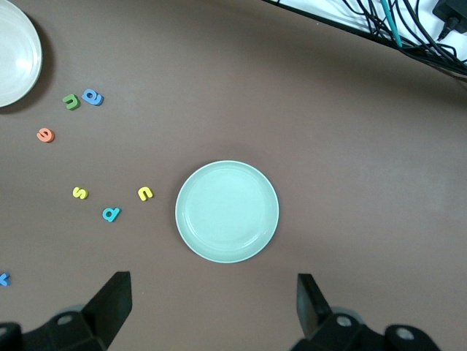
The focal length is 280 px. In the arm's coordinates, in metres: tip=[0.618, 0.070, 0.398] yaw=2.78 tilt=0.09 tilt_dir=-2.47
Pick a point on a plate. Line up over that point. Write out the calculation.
Plate: pixel (228, 204)
Where the gripper would land: (218, 199)
Gap right in the picture ≈ 0.019 m
Gap up in the picture ≈ -0.010 m
Picture right, in the arm's axes = (cos(yaw), sin(yaw)) = (cos(2.78), sin(2.78)) = (-0.935, 0.354)
Picture up, in the arm's axes = (-sin(yaw), cos(yaw)) = (-0.354, -0.935)
Move = gap right × picture right + gap up × picture up = 0.019 × (-0.935, 0.354) + (-0.010) × (-0.354, -0.935) = (-0.014, 0.016) m
New position = tip + move = (0.618, 0.070) + (-0.014, 0.016) = (0.604, 0.086) m
Length of the move = √((-0.014)² + 0.016²) = 0.021 m
Lined up to begin with (within 0.02 m)? 0.021 ≥ 0.02, so no
